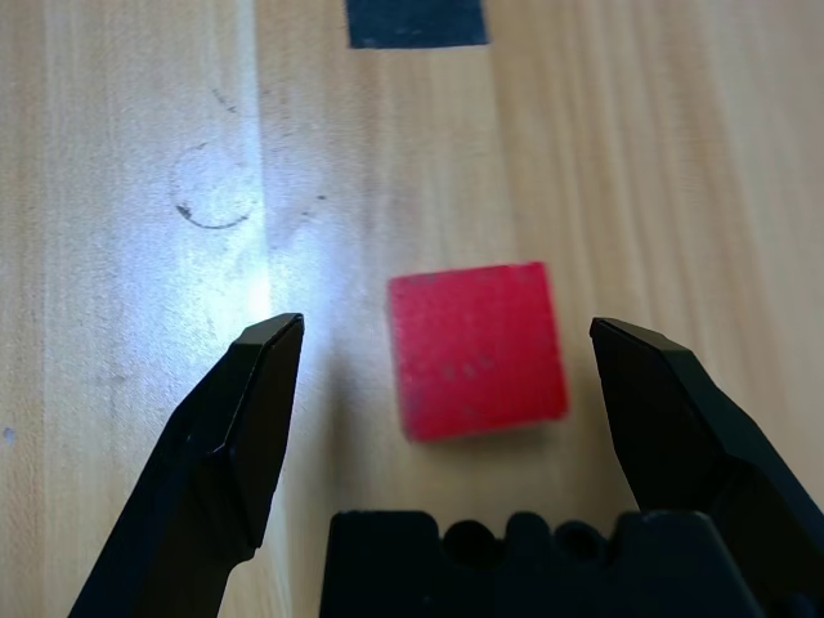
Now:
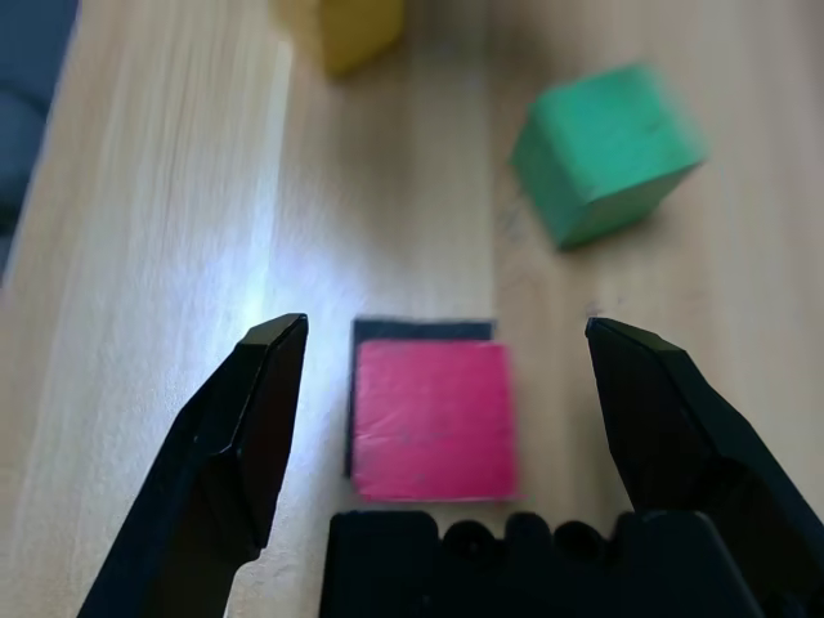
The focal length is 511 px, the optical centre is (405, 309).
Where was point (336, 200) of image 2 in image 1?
out of view
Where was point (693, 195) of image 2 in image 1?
out of view
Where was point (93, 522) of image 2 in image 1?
[111, 106]
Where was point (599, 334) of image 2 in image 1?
on the gripper
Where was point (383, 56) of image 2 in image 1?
out of view
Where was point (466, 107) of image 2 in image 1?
out of view
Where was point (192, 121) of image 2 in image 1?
out of view
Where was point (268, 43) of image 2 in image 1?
out of view
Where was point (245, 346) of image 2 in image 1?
on the gripper
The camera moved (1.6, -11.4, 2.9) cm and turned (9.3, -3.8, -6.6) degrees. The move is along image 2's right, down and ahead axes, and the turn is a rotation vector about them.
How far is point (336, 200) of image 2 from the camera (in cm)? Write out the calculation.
Match in image 1: out of view, so can't triangulate
Depth ≈ 19.2 cm
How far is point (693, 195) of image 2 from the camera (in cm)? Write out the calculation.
Match in image 1: out of view, so can't triangulate
Depth ≈ 19.8 cm
